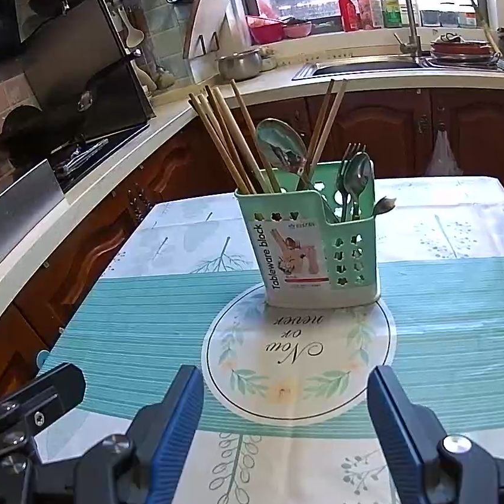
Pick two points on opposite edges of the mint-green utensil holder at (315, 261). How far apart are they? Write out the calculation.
Real size ≈ 12.0 cm
Opposite edges: (253, 245), (375, 229)
Size in pixels = √((375 - 253)² + (245 - 229)²) = 123 px
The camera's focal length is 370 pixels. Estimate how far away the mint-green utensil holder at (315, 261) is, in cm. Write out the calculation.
Depth = focal length × real size / size in pixels = 370 × 12.0 / 123 = 36.1 cm
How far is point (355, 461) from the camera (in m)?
0.261
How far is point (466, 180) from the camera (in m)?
0.566
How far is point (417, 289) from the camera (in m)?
0.394
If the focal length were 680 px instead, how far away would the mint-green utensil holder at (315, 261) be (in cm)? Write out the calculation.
Depth = focal length × real size / size in pixels = 680 × 12.0 / 123 = 66.3 cm
